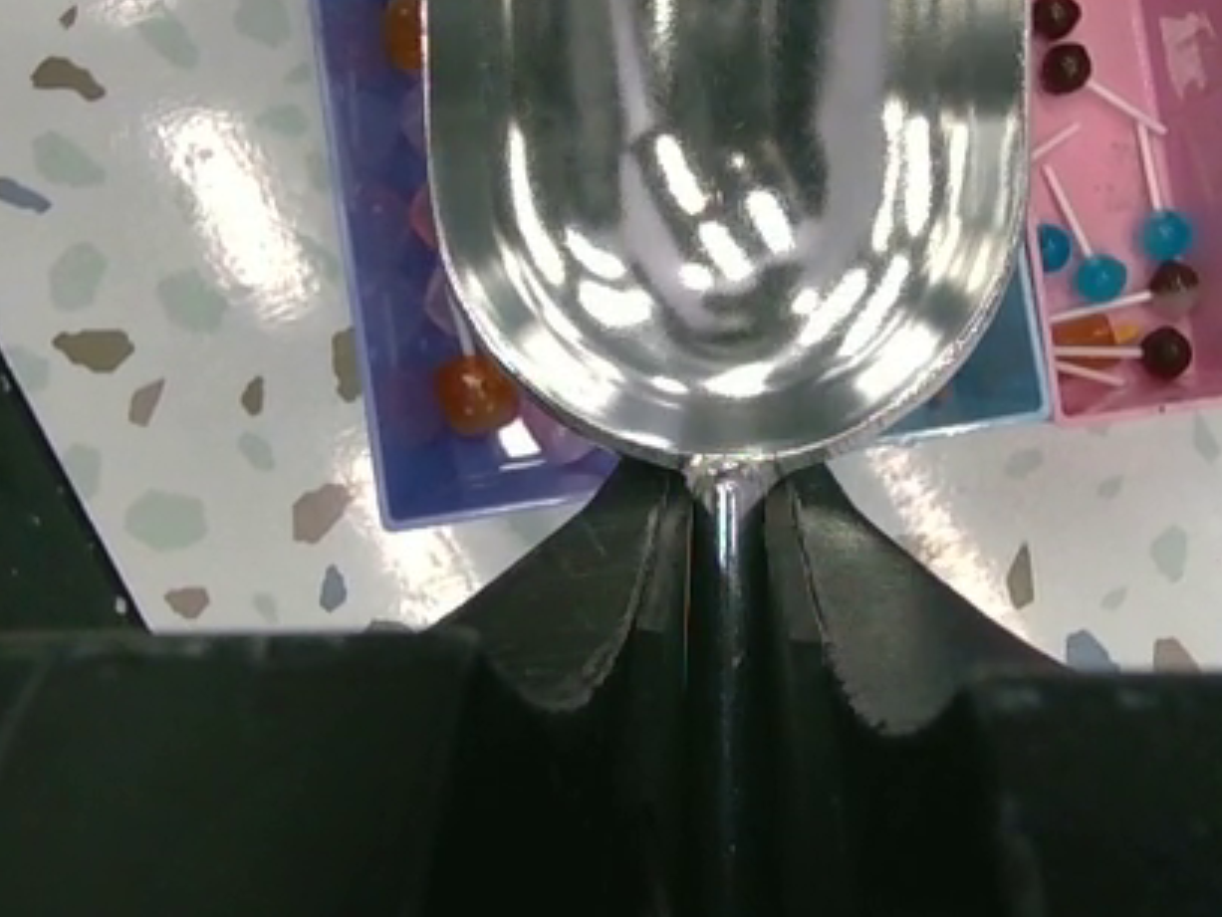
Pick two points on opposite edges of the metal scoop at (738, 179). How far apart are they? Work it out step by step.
Real span: about 5.8 cm
Edges: (431, 179), (1026, 179)
Apparent span = 1026 - 431 = 595 px
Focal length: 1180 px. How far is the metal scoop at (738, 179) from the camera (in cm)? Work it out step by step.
Distance = focal length * real span / apparent span = 1180 * 5.8 / 595 = 11.5 cm
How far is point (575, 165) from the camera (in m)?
0.112
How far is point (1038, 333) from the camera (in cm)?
26.1
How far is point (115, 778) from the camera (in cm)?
3.2
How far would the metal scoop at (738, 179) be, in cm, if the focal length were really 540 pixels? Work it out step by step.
Distance = focal length * real span / apparent span = 540 * 5.8 / 595 = 5.3 cm
